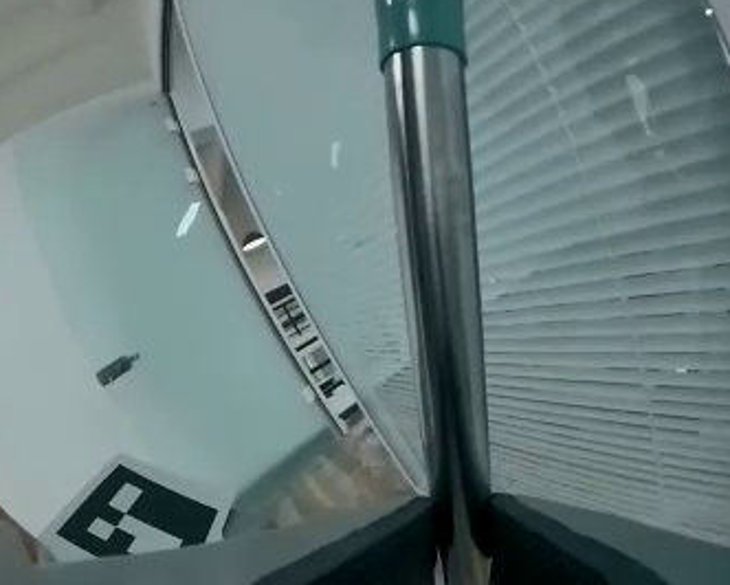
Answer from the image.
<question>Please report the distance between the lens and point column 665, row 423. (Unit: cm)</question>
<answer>approx. 26.9 centimeters</answer>
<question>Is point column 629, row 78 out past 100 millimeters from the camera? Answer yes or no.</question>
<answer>yes</answer>
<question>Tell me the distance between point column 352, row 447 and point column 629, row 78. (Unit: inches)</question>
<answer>approx. 77.8 inches</answer>
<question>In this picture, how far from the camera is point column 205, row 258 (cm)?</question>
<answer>approx. 188.8 centimeters</answer>
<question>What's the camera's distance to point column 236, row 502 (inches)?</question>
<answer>approx. 68.7 inches</answer>
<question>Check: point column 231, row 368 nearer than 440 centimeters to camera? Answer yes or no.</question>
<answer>yes</answer>
